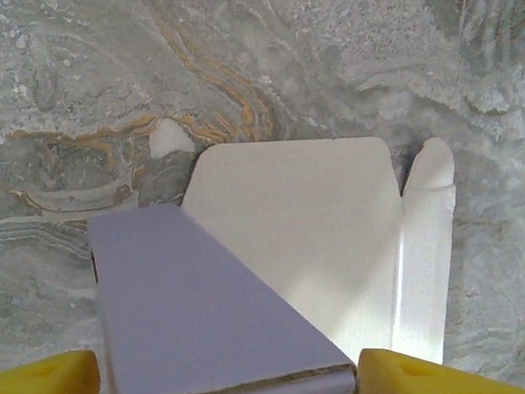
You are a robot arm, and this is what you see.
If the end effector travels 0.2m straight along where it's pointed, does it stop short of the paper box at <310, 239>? no
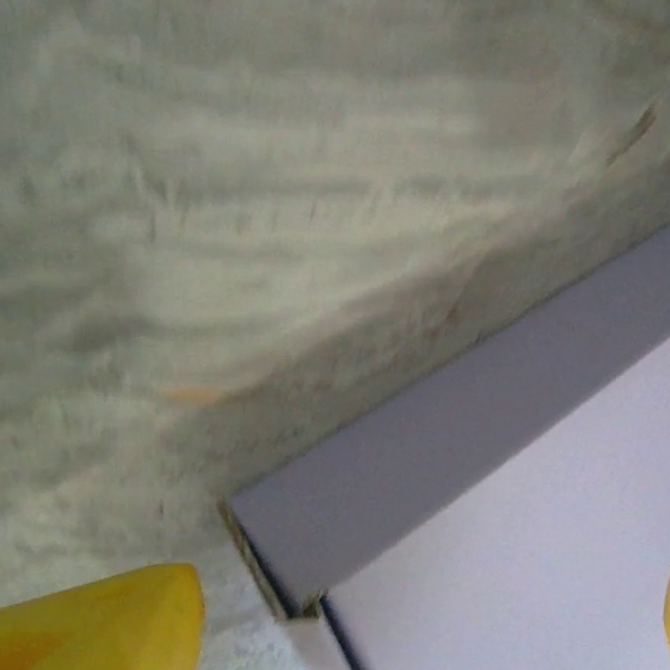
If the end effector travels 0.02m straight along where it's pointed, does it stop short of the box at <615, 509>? yes
